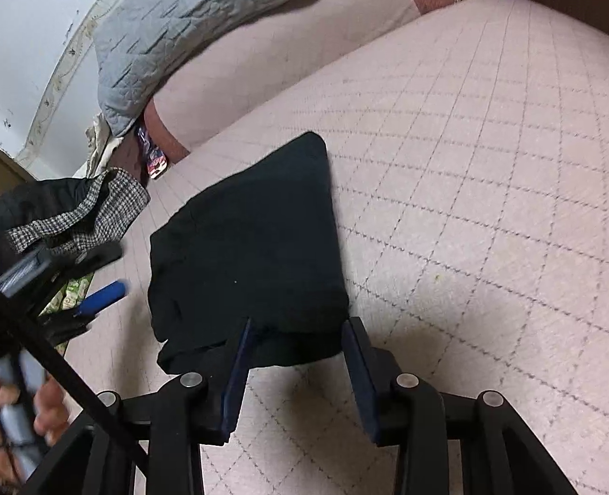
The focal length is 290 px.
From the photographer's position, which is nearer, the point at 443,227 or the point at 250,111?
the point at 443,227

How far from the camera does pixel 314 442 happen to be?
0.143 m

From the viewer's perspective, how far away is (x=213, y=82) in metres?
0.549

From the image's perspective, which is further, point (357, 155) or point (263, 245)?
point (357, 155)

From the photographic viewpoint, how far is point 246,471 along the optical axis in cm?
15.0

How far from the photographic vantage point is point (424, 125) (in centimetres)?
23.3

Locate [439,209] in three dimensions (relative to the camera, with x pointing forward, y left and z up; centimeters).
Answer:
(18.2, -9.1, 2.5)

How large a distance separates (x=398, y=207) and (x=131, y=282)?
0.428m

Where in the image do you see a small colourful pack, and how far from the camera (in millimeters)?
(153, 156), 716 millimeters

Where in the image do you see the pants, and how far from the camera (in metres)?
(249,243), 0.205 metres

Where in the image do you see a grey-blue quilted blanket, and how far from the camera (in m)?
(186,14), 0.421 m

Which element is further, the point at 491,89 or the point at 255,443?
the point at 491,89

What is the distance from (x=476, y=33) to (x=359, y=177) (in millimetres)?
290

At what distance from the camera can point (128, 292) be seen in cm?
41.3

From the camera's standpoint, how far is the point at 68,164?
3.318 feet

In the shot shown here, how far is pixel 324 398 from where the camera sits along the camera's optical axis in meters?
0.158

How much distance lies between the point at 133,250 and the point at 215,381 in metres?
0.524

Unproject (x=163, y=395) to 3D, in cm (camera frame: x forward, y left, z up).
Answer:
(6.6, 3.8, -4.0)

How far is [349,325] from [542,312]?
0.100 metres

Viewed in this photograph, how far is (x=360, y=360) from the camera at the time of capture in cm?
8.9
